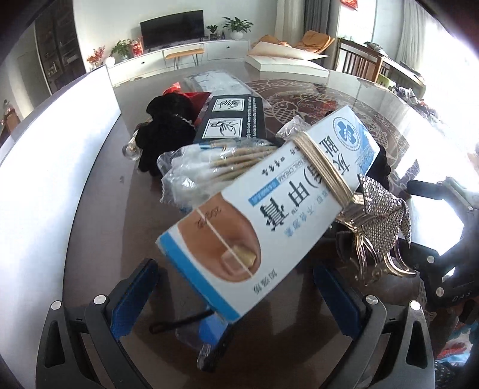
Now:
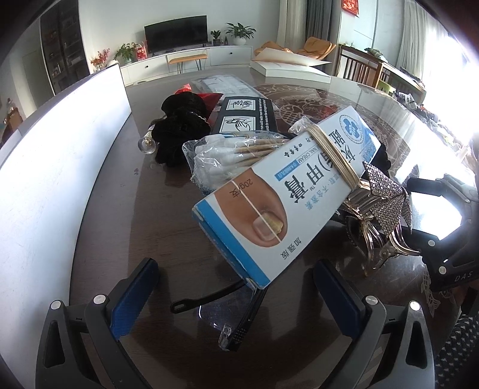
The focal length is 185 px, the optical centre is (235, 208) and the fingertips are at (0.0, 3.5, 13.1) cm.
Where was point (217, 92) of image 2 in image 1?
[207, 90]
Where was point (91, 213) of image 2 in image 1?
[81, 219]
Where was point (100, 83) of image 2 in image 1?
[88, 85]
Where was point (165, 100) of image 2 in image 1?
[150, 103]
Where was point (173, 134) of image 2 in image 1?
[155, 141]
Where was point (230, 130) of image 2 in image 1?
[213, 134]
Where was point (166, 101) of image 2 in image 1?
[150, 103]
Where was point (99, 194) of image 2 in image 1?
[90, 198]
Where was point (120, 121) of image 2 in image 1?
[109, 123]
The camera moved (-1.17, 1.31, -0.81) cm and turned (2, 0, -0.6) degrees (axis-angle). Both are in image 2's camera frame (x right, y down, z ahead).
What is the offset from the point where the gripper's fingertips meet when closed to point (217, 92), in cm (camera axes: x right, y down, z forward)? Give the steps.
Match in image 1: (207, 90)
Lens distortion: too large to triangulate
Depth ≈ 26.1 cm
Right of the camera ≈ -2.9 cm
Down from the camera ≈ -19.2 cm
From the fingertips = (right, down, depth) - fingertips = (-2.9, -19.2, 26.1) - (0.0, 3.5, 13.1) = (-2.9, -22.7, 13.0) cm
If I closed now, would that point be between the fingertips? no
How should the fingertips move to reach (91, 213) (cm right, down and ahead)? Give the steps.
Match in image 1: (81, 219)
Lens distortion: too large to triangulate
Depth ≈ 13.8 cm
Right of the camera ≈ -13.8 cm
Down from the camera ≈ 0.5 cm
From the fingertips = (right, down, depth) - fingertips = (-13.8, 0.5, 13.8) - (0.0, 3.5, 13.1) = (-13.8, -3.0, 0.7) cm
If I closed now, would that point be between the fingertips? no
